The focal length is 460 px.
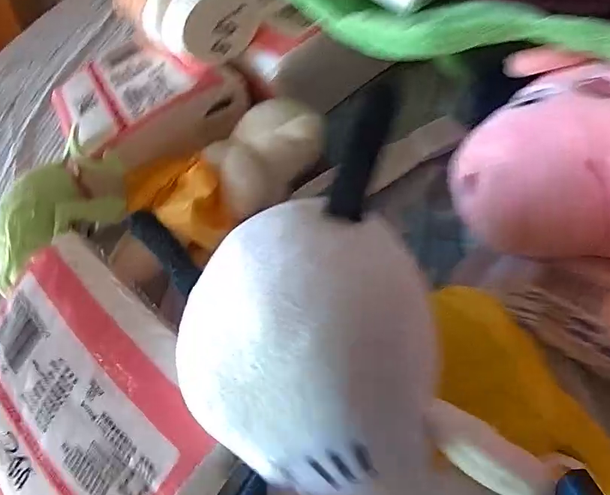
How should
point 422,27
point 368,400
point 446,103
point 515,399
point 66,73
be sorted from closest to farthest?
point 368,400, point 515,399, point 422,27, point 446,103, point 66,73

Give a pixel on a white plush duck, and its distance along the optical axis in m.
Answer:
(327,369), 0.088 m

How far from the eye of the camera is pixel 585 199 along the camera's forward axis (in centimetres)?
12.3

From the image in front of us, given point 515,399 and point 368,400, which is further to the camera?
point 515,399

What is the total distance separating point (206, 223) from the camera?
180 mm

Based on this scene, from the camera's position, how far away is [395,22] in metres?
0.157

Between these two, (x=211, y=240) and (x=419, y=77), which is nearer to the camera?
(x=211, y=240)

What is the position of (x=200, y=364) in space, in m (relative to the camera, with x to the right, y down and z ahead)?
(-0.023, 0.025, 0.098)

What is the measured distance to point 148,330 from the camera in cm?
13.1

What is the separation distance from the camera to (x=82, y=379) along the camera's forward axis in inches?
4.99

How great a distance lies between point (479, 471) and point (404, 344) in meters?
0.034

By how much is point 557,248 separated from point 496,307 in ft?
0.105

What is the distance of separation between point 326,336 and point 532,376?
0.234ft

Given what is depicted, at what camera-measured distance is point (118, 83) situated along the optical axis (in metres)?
0.221

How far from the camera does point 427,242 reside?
0.584 ft

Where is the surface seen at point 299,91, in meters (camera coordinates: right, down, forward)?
(-0.006, -0.080, 0.228)

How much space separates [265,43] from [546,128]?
0.145m

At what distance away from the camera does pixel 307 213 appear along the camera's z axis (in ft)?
0.343
